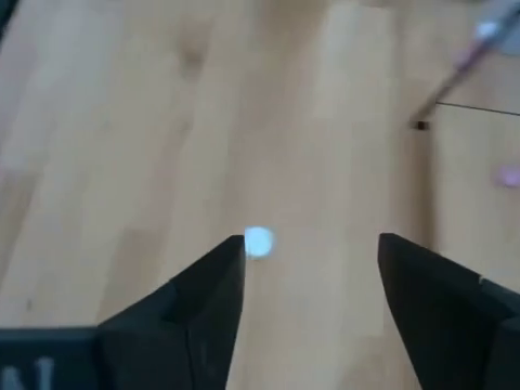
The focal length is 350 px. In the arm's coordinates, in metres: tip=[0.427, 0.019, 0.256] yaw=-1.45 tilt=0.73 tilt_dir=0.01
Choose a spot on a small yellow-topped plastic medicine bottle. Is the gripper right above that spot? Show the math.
Small yellow-topped plastic medicine bottle: pixel (257, 243)
Spot straight below the gripper: (259, 301)
Gap right in the picture ≈ -0.007 m
Gap up in the picture ≈ 0.045 m
Picture right, in the arm's axes = (cos(yaw), sin(yaw)) = (cos(-1.45), sin(-1.45)) = (0.121, -0.993)
Picture up, in the arm's axes = (-sin(yaw), cos(yaw)) = (0.993, 0.121)
Move = gap right * picture right + gap up * picture up = -0.007 * (0.121, -0.993) + 0.045 * (0.993, 0.121) = (0.044, 0.012) m
Target = tip + move = (0.427, 0.019) + (0.044, 0.012) = (0.471, 0.031) m
Distance to move = sqrt(0.044^2 + 0.012^2) = 0.046 m
Lined up (within 0.02 m)? 0.046 >= 0.02, so no
